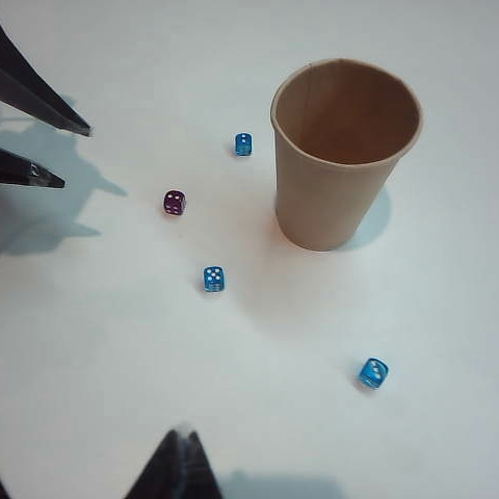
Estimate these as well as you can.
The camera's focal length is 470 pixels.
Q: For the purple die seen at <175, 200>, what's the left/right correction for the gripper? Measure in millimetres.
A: Laterally, the purple die seen at <175, 200> lies away from the gripper tips by 29 mm to the left.
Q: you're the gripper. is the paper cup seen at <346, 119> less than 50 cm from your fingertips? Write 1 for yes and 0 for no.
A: 1
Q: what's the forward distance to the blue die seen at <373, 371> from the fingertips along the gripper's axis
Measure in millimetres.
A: The forward distance from the fingertips along the gripper's pointing direction to the blue die seen at <373, 371> is 119 mm.
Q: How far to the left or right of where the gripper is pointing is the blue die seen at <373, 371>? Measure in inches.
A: Measured sideways from the fingers, the position of the blue die seen at <373, 371> is 3.3 in to the right.
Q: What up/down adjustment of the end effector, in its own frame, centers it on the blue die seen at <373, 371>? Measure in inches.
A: The up/down move of the end effector in its own frame that lines it up with the blue die seen at <373, 371> is 4.1 in down.
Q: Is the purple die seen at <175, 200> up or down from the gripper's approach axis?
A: For pointing at the purple die seen at <175, 200>, the required vertical shift in the gripper's own frame is down.
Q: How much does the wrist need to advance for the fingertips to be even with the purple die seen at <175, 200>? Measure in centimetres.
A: Measured along the approach axis, the fingertips are short of the purple die seen at <175, 200> by 21.8 cm.
